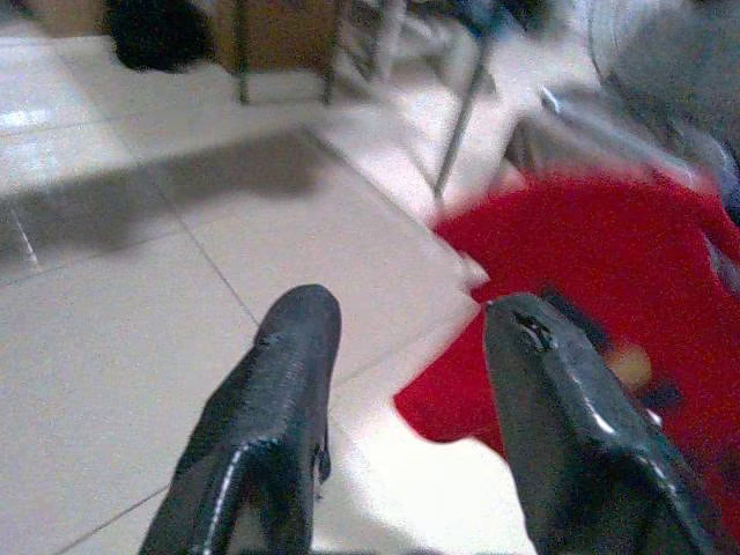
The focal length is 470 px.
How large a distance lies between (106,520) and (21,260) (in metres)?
0.571

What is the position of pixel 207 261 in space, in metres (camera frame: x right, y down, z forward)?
(-0.381, -0.044, 1.063)

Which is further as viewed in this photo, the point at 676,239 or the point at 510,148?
the point at 510,148

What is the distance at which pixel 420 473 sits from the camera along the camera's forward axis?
846mm

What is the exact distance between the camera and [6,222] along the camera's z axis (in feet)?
3.291

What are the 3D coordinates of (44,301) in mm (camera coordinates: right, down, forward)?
(-642, 37, 905)

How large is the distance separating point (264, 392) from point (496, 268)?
38.7 cm

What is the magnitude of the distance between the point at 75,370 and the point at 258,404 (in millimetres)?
943

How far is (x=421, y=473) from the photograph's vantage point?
846 mm

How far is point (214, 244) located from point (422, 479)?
2.268ft

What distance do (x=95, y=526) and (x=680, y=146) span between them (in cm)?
123.1

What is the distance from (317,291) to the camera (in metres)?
0.100

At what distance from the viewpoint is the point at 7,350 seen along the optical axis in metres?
0.832

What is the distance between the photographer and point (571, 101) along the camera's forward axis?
41.21 inches

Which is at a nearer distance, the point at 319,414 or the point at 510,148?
the point at 319,414

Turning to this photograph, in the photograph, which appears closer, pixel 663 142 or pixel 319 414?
pixel 319 414

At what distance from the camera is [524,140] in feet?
3.330

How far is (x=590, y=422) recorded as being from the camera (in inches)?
2.39

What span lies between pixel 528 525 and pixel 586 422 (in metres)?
0.023

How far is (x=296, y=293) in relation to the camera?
98mm

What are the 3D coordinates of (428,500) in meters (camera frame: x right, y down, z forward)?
(0.092, 0.381, 0.818)

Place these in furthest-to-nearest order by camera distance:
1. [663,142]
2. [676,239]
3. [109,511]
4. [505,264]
[663,142]
[109,511]
[505,264]
[676,239]

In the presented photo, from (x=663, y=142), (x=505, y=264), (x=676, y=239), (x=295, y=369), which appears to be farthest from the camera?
(x=663, y=142)
